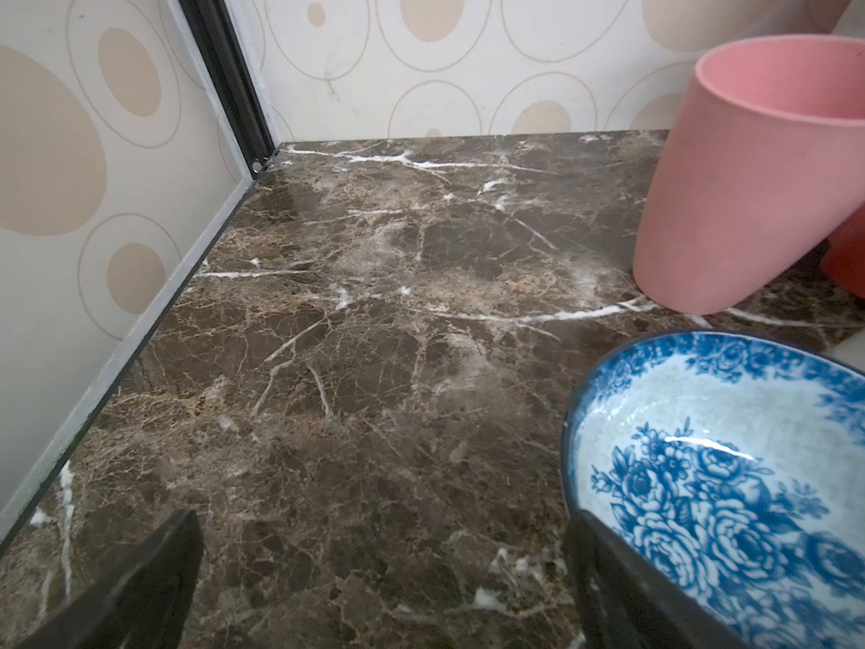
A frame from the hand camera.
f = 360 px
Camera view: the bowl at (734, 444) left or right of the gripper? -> My answer: right.
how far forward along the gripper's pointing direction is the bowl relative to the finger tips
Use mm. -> About 47 millimetres.
